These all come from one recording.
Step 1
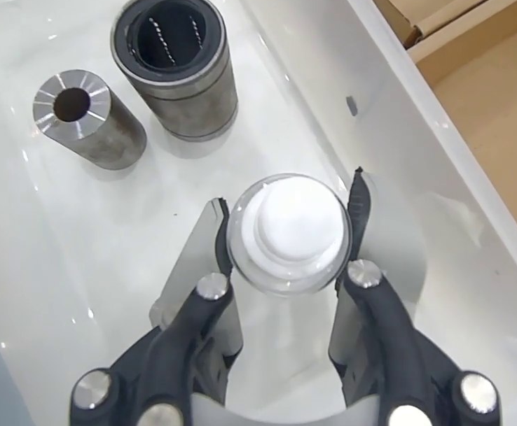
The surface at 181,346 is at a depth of 76 mm.
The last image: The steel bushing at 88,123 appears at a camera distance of 167 mm.
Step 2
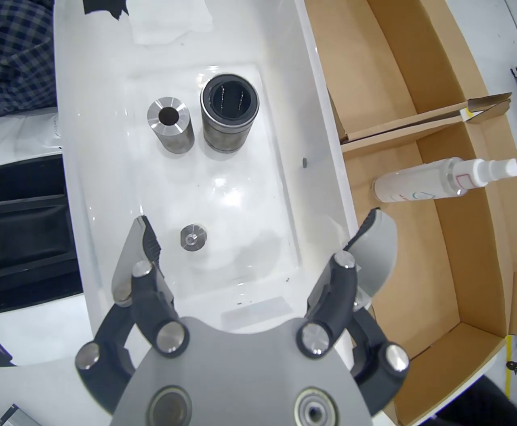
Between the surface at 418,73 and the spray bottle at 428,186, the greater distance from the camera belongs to the surface at 418,73.
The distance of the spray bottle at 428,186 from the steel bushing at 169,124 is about 272 mm.
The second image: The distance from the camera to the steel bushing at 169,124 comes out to 188 mm.
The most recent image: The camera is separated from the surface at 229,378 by 49 mm.
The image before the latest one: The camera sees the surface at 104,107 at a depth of 168 mm.
